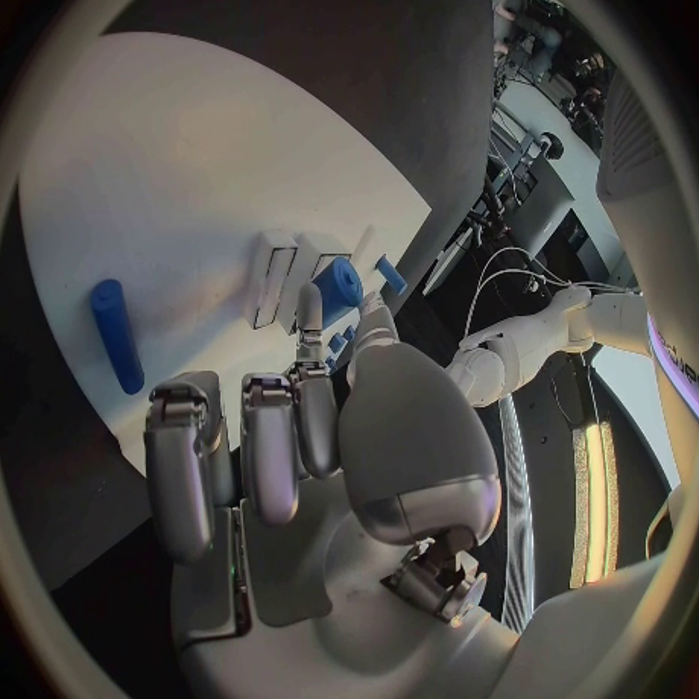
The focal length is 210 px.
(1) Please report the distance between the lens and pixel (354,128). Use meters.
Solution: 0.097m
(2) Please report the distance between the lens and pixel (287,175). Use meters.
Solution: 0.091m
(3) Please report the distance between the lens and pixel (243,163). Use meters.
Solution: 0.069m
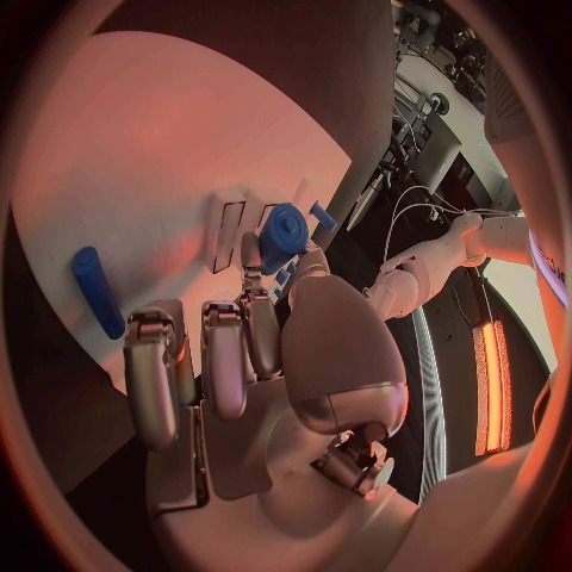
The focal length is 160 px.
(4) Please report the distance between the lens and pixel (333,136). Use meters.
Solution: 0.161m
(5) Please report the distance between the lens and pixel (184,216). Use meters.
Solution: 0.087m
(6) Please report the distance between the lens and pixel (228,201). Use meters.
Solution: 0.094m
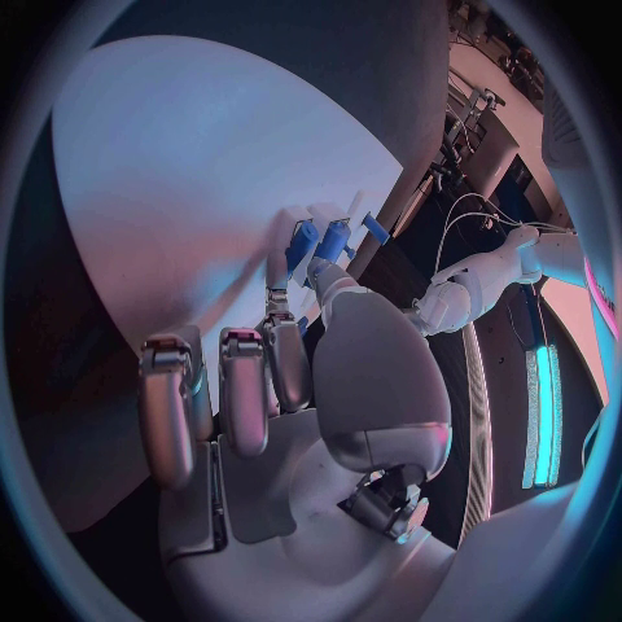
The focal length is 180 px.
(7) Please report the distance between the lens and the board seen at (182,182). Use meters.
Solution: 0.052m
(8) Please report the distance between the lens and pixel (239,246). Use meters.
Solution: 0.103m
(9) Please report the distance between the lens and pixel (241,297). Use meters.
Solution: 0.140m
